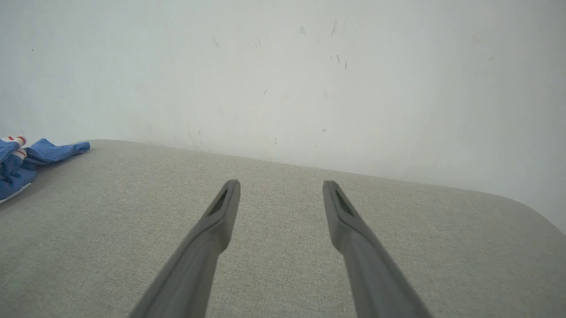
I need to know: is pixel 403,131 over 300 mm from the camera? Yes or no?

yes

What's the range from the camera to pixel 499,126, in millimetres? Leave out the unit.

436

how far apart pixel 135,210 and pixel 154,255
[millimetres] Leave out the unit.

99

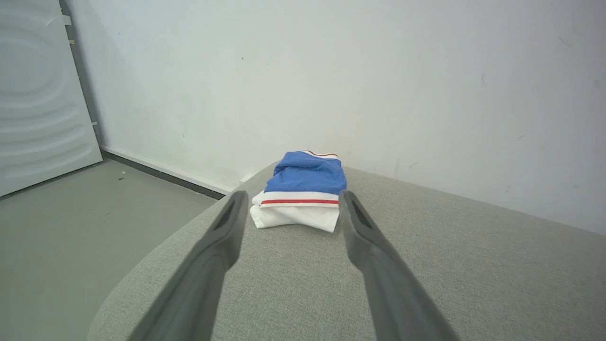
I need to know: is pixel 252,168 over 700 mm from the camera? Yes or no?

yes

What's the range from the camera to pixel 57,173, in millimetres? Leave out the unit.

1090

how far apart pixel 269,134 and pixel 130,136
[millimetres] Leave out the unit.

849

